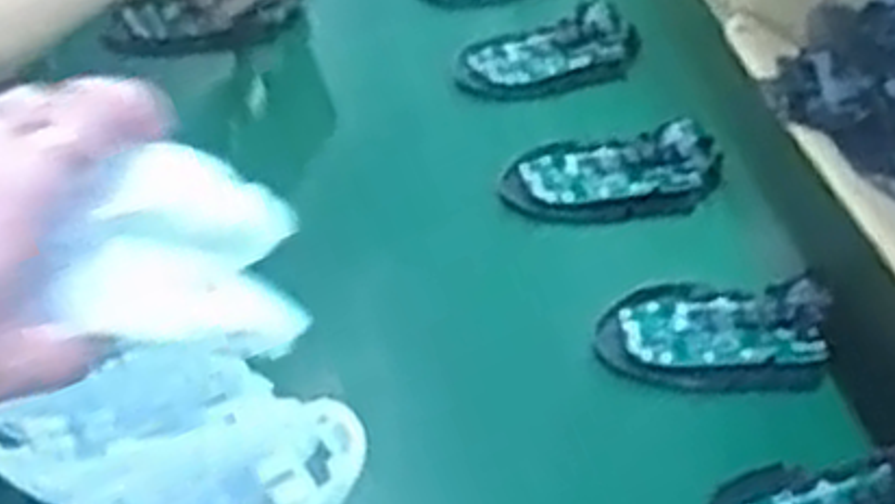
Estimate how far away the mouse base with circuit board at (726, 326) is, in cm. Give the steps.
Endpoints: (593, 345), (825, 329)
Physical size ≈ 10.6 cm
Size in the image = √((825 − 593)² + (345 − 329)²) = 233 px
Focal length ≈ 1590 px
Distance = focal length × physical size / size in the image = 1590 × 10.6 / 233 = 72.3 cm
